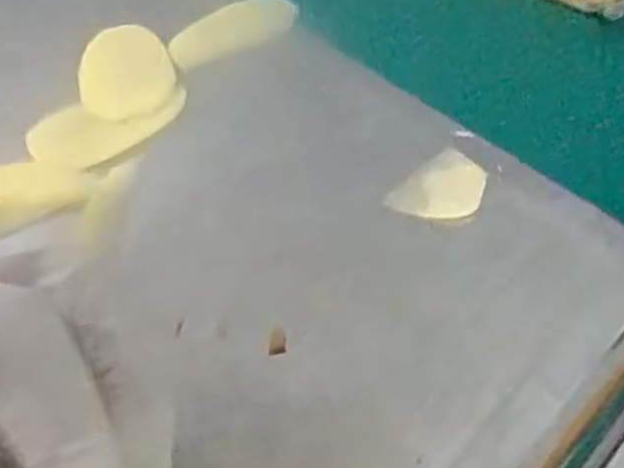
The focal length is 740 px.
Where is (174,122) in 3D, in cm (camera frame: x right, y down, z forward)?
(-6.8, -5.6, 37.6)

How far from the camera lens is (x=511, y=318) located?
0.965 feet

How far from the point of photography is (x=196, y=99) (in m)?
0.387

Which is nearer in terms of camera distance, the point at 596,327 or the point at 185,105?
the point at 596,327

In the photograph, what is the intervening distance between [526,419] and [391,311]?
69mm

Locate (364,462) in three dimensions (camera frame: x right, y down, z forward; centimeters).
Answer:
(1.9, 8.0, 26.3)

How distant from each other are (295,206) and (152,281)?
0.071 meters

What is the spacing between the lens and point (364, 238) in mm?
324

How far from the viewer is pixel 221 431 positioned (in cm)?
27.5

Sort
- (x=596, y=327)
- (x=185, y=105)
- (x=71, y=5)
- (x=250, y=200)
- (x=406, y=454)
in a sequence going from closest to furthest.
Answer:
(x=406, y=454) → (x=596, y=327) → (x=250, y=200) → (x=185, y=105) → (x=71, y=5)

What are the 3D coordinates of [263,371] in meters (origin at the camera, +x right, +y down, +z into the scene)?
(-0.018, 0.052, 0.289)

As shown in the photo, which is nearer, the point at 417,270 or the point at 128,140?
the point at 417,270

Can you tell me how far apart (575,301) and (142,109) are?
230mm

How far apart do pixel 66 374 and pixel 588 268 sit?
21.7 centimetres

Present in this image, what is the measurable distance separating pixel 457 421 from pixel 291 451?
0.060 metres

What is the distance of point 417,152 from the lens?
0.350 metres

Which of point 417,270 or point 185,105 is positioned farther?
point 185,105

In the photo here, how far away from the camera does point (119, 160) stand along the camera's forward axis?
358 mm

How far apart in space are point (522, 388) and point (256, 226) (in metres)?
0.134

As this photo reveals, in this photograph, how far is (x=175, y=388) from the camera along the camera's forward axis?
11.22 inches

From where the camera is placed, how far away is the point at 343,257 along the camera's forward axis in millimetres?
320

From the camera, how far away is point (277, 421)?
10.88 inches

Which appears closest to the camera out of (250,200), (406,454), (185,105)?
(406,454)
